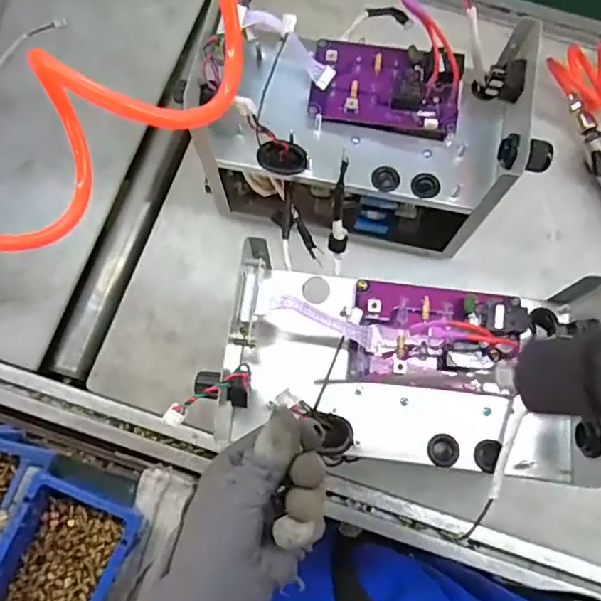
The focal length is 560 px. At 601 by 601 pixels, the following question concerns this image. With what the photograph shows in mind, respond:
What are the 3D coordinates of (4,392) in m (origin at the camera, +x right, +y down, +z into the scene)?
(-0.318, 0.099, 0.612)

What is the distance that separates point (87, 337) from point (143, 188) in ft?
0.618

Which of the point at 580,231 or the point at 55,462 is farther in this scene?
the point at 580,231

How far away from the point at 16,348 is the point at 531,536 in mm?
579

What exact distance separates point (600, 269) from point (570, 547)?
0.306 meters

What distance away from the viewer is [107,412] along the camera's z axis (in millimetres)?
605

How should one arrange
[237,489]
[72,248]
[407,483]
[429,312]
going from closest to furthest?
1. [237,489]
2. [429,312]
3. [407,483]
4. [72,248]

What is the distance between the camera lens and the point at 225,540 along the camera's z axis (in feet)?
1.046

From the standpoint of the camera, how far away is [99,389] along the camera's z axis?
61.2 centimetres

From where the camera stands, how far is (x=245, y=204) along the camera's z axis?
2.113 ft

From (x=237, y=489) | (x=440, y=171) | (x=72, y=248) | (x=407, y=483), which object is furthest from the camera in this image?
(x=72, y=248)

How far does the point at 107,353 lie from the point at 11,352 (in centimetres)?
10.2

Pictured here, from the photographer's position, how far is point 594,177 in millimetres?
648

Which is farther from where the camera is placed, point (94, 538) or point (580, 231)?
point (580, 231)

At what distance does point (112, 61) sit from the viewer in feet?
2.390

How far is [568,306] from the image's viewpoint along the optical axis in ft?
1.547

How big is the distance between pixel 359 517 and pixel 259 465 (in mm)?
290

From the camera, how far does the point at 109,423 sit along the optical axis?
602 millimetres

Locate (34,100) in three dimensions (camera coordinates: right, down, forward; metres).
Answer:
(-0.329, -0.247, 0.693)

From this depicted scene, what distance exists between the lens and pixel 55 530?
1.710ft

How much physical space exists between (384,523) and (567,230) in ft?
1.289

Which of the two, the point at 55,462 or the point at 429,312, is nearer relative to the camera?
the point at 429,312

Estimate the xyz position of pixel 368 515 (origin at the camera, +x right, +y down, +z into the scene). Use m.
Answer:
(0.069, 0.219, 0.580)
